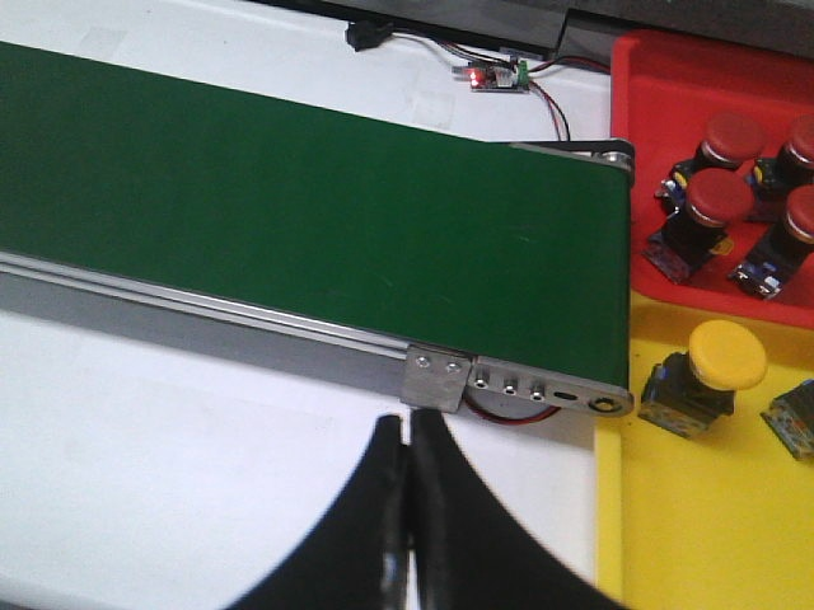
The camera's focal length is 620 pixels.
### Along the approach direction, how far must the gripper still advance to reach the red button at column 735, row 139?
approximately 303 mm

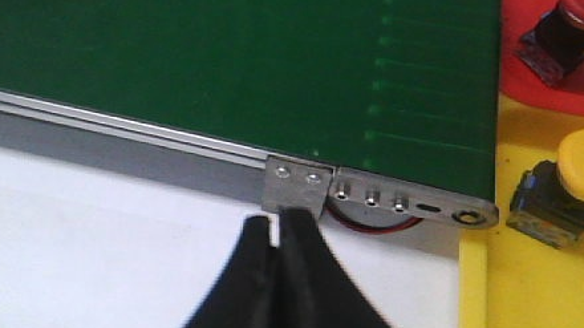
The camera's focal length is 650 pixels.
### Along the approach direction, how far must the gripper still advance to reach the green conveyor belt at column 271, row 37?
approximately 238 mm

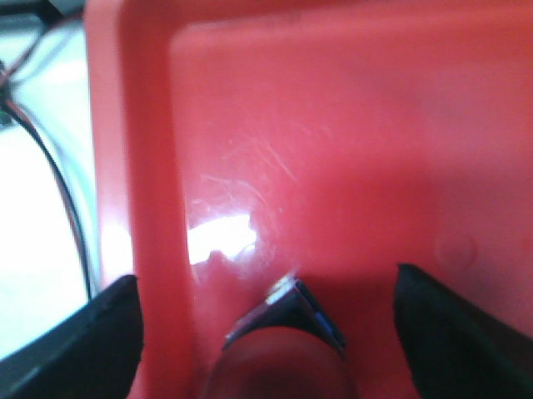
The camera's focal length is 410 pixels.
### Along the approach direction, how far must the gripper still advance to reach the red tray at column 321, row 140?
approximately 79 mm

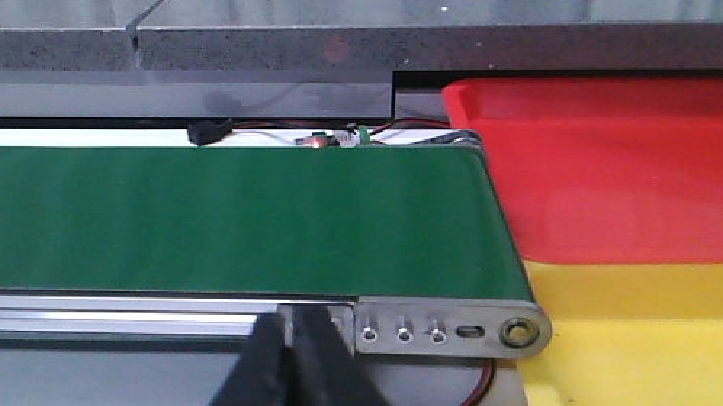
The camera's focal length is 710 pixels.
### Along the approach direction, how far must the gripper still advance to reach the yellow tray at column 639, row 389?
approximately 189 mm

